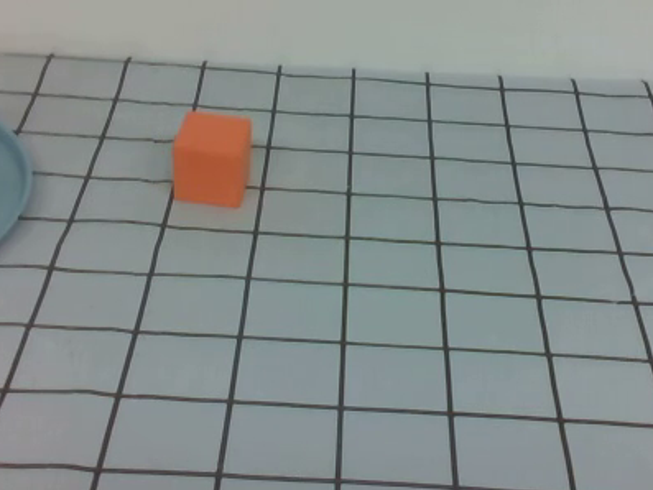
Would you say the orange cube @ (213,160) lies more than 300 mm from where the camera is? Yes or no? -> Yes.
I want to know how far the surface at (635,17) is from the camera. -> About 655 mm from the camera.
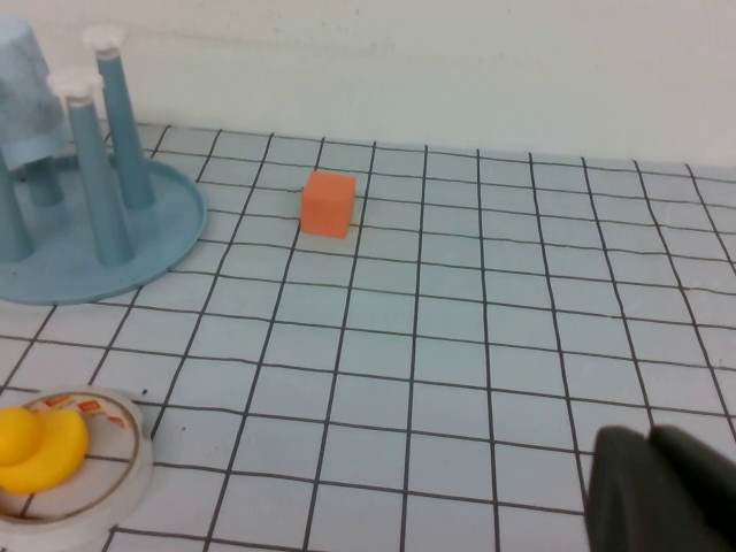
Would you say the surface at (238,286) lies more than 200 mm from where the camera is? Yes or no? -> Yes.
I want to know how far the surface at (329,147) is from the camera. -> About 659 mm from the camera.
